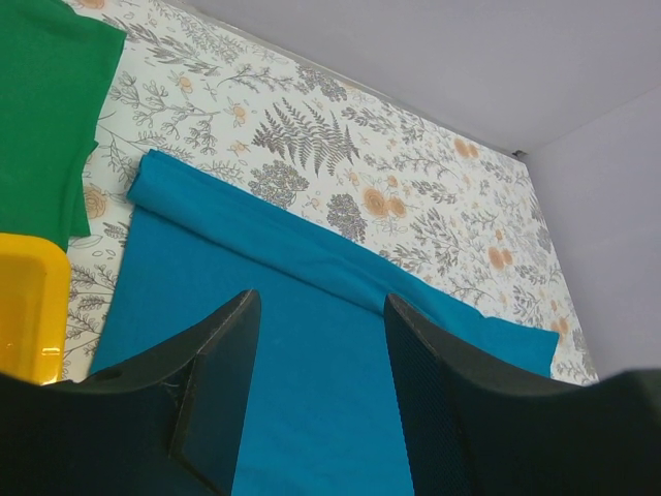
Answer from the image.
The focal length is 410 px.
In a straight line, how far is the cloth located at x=322, y=429 from the fingertips?
[A] 14.5 inches [B] 9.4 inches [C] 6.1 inches [D] 3.9 inches
B

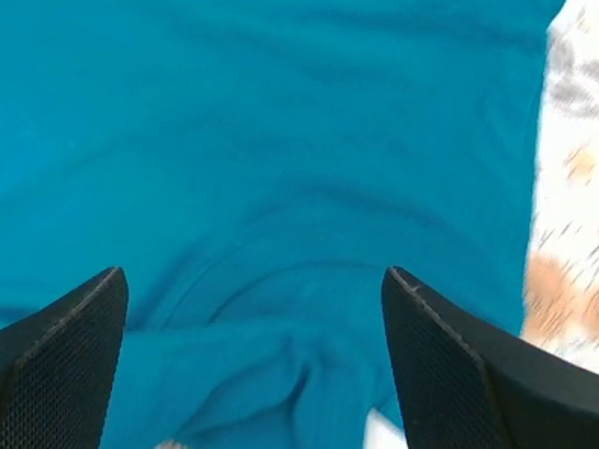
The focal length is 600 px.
In a straight line, how far is the teal cloth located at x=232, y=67 from the fingertips?
[A] 5.9 inches [B] 3.4 inches
A

